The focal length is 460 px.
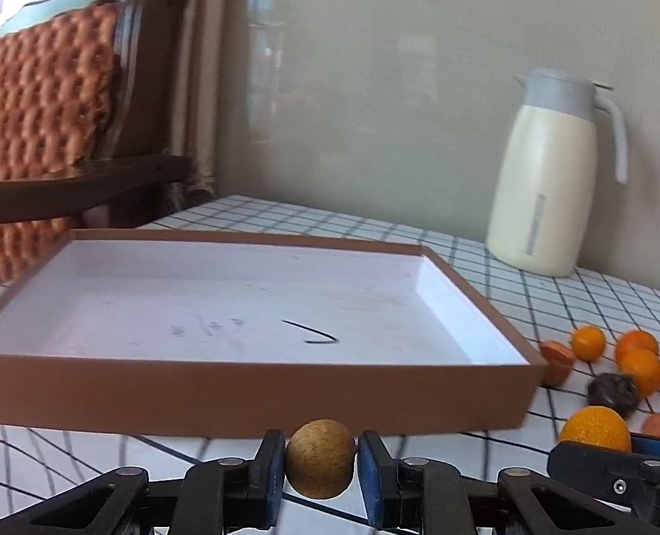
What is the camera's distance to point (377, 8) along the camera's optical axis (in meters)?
0.659

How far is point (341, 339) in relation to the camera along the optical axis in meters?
0.331

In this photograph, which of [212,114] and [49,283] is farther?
[212,114]

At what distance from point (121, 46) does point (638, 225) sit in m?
0.850

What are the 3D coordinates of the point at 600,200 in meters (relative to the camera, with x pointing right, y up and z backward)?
(0.419, 0.117, -0.629)

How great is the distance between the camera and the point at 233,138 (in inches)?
31.12

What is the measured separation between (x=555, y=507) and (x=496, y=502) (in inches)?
0.52

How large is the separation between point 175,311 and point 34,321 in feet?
0.360

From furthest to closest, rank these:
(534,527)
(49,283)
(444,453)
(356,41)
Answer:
1. (356,41)
2. (49,283)
3. (444,453)
4. (534,527)

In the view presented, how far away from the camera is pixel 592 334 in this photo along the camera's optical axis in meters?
0.342

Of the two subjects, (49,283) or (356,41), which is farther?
(356,41)

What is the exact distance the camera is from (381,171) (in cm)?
73.0

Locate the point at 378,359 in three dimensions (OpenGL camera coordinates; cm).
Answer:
(3.3, -6.3, -31.2)

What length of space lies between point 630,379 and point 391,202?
20.23 inches

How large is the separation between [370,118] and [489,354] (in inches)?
20.16

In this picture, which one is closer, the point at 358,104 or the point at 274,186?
the point at 358,104

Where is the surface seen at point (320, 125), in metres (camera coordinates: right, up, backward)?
(-0.015, 0.236, -0.740)

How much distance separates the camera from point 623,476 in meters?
0.112

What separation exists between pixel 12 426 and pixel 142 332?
120mm

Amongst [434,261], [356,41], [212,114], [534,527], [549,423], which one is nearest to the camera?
[534,527]

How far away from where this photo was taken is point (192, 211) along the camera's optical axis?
643 millimetres

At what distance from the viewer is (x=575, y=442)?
0.468 feet

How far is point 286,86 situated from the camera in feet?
2.423
